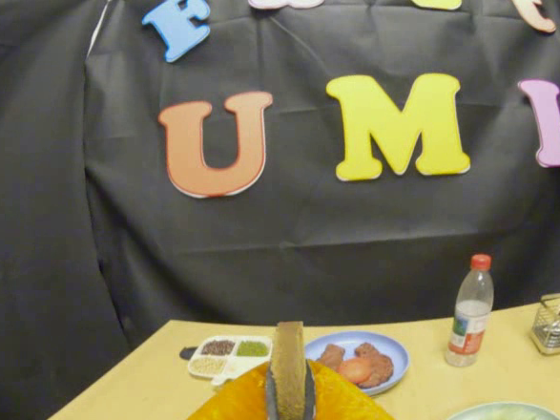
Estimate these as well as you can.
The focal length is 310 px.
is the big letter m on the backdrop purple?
no, it's yellow
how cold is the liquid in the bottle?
can't tell its temperature from a photo.
What's the camera depth reading for the spot at pixel x=319, y=291? Use a full sentence.
Along the camera's viewing axis, the spot at pixel x=319, y=291 is 772 millimeters out.
the worktop seen at x=142, y=398 further from lens than the spot at pixel x=147, y=174
Nope
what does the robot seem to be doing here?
looks like handling food at a table
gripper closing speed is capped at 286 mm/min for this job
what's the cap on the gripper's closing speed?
286 mm/min
